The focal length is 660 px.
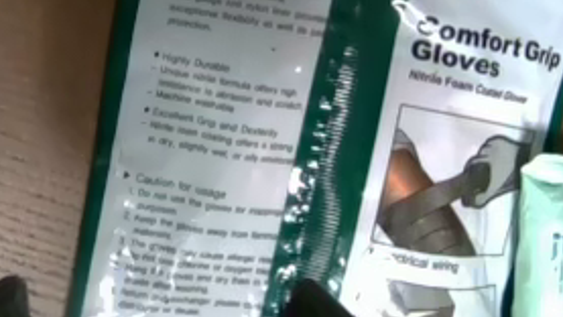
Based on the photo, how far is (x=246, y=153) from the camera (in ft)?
0.597

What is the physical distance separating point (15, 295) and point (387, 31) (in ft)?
0.420

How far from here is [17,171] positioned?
0.580 ft

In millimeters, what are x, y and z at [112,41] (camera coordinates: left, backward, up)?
(47, -177, 32)

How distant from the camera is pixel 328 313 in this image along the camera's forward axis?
0.086 m

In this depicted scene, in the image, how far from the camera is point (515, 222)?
0.683 ft

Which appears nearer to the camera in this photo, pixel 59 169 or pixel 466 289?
pixel 59 169

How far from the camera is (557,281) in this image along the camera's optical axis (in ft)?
0.683

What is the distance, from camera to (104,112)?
17.5 cm

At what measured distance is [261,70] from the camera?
17.8 centimetres

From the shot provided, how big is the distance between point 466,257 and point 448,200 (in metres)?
0.017

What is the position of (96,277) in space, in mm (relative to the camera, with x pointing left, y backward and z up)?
(51, -180, -33)

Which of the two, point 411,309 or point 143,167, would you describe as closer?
point 143,167

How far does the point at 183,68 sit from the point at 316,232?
58mm

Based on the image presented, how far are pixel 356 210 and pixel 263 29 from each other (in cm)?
5.6

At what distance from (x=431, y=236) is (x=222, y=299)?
0.061m

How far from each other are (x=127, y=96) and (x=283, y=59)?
0.142 feet

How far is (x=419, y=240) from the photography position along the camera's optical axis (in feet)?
0.647

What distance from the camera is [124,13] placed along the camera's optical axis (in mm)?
171

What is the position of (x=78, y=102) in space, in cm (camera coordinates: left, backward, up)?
(5.7, -17.9, 1.5)
